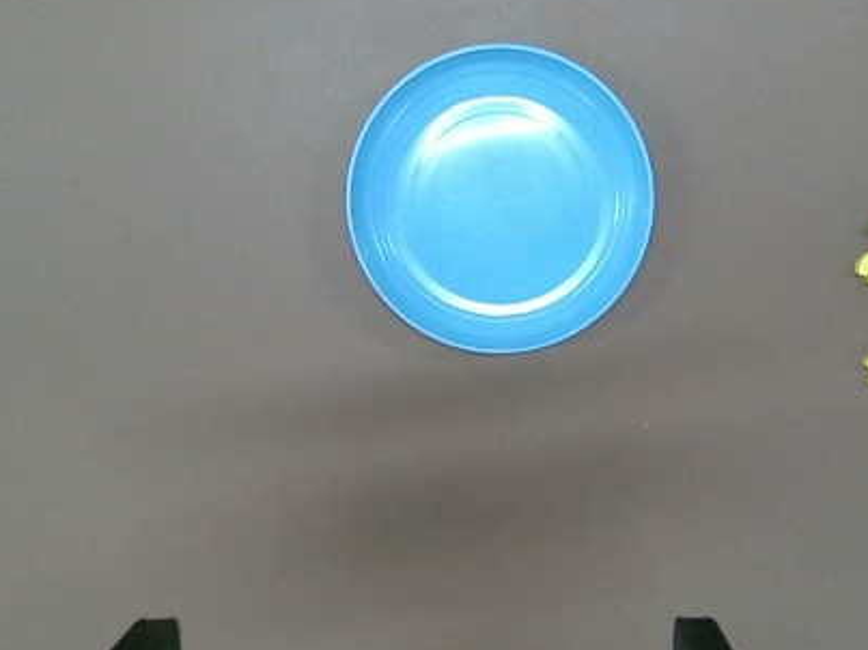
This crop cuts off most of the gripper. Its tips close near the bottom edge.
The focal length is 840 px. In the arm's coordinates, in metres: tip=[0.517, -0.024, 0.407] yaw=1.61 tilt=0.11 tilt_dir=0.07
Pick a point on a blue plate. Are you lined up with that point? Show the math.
Blue plate: at (502, 173)
Spot straight below the gripper: (465, 297)
Error right in the image ≈ 0.026 m
Error up in the image ≈ 0.082 m
Image right, in the arm's axes = (cos(yaw), sin(yaw)) = (cos(1.61), sin(1.61)) = (-0.039, 0.999)
Image up, in the arm's axes = (-sin(yaw), cos(yaw)) = (-0.999, -0.039)
Move = error right × image right + error up × image up = 0.026 × (-0.039, 0.999) + 0.082 × (-0.999, -0.039) = (-0.083, 0.023) m
Goal = tip + move = (0.517, -0.024) + (-0.083, 0.023) = (0.434, -0.001) m
Distance to move = √((-0.083)² + 0.023²) = 0.086 m
Lined up (within 0.02 m)? 0.086 ≥ 0.02, so no
